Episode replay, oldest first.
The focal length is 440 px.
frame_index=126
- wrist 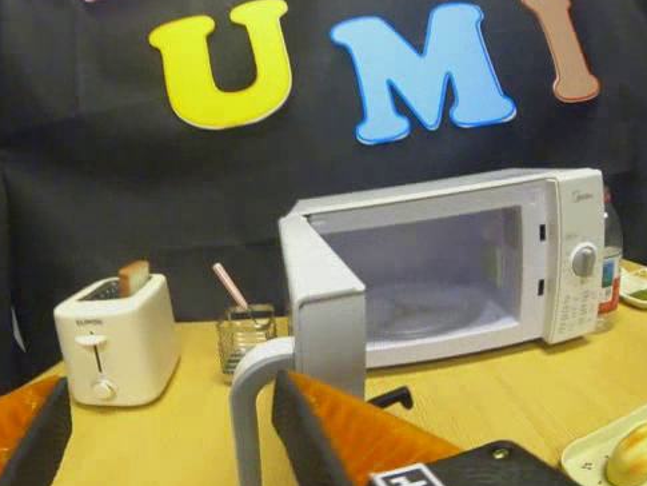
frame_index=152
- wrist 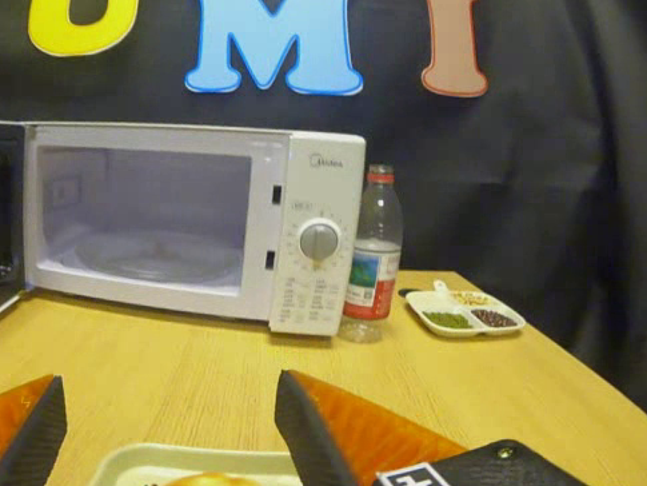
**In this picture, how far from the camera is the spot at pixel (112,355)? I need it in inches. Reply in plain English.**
Judging by eye, the spot at pixel (112,355) is 14.5 inches from the camera.

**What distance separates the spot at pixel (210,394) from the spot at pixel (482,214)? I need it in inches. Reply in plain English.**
The vector from the spot at pixel (210,394) to the spot at pixel (482,214) has a length of 27.6 inches.

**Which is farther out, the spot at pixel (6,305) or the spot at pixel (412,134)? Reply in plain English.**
Between the spot at pixel (6,305) and the spot at pixel (412,134), the one lying at greater depth is the spot at pixel (412,134).

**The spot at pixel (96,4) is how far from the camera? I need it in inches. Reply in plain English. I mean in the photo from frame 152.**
Measured from the camera, the spot at pixel (96,4) is 26.7 inches away.

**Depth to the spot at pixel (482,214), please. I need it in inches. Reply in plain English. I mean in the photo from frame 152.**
From the lens, the spot at pixel (482,214) is about 34.0 inches away.

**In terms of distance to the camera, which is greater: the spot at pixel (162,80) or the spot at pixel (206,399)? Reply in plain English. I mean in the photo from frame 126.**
From the camera's viewpoint, the farther of the spot at pixel (162,80) and the spot at pixel (206,399) is the spot at pixel (162,80).

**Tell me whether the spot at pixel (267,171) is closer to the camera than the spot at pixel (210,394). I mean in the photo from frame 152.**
No.

